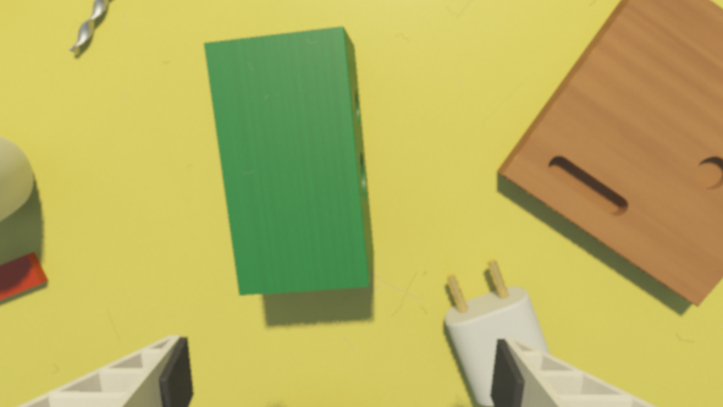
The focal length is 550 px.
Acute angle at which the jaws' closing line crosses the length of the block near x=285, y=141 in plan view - 84 degrees
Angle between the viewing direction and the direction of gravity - 9 degrees
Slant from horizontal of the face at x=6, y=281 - 0 degrees
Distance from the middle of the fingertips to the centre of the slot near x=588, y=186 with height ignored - 0.099 meters
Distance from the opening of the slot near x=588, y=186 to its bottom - 0.008 meters
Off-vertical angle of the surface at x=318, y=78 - 90 degrees
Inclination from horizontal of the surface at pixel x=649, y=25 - 0 degrees
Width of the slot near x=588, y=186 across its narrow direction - 0.008 meters
